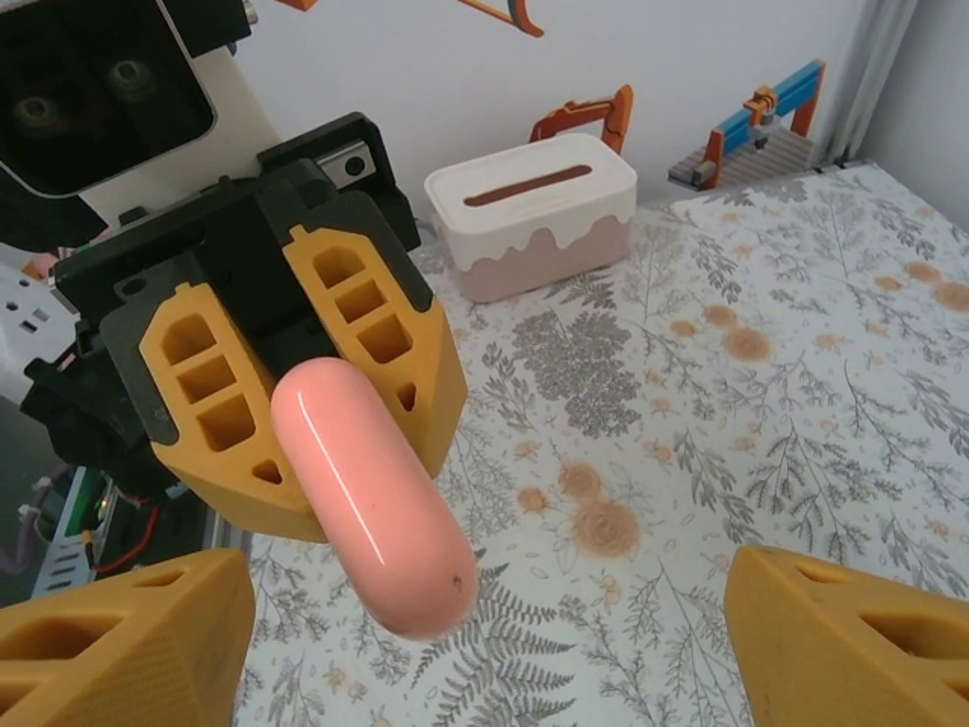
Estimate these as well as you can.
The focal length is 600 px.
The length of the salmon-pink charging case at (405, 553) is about 58 mm.
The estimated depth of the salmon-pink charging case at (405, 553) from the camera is 99 mm.
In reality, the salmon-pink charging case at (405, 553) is 20 mm wide.
